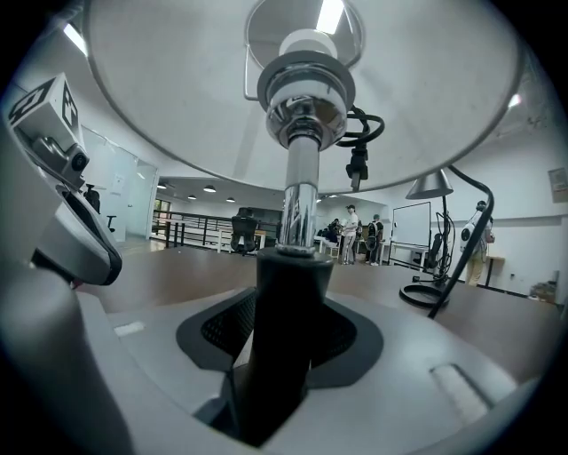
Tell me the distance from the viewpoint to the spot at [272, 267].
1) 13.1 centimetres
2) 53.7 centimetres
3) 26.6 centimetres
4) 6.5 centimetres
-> 4
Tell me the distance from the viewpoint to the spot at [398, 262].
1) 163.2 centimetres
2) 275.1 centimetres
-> 2
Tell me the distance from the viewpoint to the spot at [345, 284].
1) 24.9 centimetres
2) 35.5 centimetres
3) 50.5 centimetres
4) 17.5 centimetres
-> 2
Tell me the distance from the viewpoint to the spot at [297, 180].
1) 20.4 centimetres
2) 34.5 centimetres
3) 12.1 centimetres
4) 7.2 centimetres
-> 4
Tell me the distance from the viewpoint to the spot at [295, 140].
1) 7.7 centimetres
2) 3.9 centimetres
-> 1
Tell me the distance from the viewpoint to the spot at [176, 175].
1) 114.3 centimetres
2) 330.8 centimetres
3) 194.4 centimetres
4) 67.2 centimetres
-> 2
